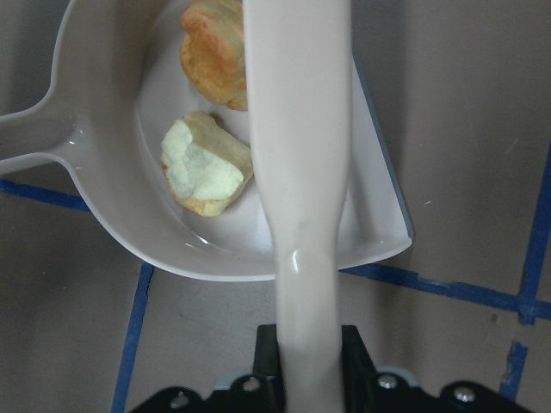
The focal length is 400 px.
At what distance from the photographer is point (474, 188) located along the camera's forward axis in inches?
9.51

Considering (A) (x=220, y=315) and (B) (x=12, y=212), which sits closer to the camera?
(A) (x=220, y=315)

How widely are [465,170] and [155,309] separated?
0.730 ft

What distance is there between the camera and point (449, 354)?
241mm

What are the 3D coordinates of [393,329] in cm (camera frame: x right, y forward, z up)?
(7.2, 24.8, -7.6)

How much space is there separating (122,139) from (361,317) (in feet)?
0.641

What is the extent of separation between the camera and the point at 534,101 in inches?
9.31

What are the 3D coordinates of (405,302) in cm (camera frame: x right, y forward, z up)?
(7.9, 24.7, -5.9)

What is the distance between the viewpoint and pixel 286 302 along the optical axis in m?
0.142

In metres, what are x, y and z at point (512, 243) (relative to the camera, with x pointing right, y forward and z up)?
(0.139, 0.236, -0.022)

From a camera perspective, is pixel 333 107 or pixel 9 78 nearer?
pixel 333 107

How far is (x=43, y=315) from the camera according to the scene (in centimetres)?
29.6

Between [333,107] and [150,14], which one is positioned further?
[150,14]

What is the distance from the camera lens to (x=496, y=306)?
0.777ft

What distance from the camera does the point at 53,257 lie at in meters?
0.296

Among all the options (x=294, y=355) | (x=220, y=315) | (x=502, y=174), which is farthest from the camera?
(x=220, y=315)

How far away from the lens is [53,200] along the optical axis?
0.977 feet

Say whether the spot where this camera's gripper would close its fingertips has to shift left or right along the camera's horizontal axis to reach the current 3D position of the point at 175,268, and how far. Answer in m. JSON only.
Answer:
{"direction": "left", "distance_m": 0.066}

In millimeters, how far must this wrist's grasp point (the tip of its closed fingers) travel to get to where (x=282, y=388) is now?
31

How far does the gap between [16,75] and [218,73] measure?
17.7 centimetres

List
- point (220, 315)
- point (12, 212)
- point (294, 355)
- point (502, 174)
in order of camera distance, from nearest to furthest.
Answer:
point (294, 355) < point (502, 174) < point (220, 315) < point (12, 212)

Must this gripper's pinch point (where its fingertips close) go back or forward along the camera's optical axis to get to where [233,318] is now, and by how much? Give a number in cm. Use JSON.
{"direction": "forward", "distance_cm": 10.7}

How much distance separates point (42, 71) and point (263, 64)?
24.4cm

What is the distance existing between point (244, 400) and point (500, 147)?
8.40 inches

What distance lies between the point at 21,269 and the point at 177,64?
193 millimetres

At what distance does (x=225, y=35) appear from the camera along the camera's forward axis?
0.241 m

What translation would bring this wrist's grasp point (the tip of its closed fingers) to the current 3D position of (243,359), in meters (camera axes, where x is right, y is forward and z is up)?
(-0.034, 0.105, -0.044)
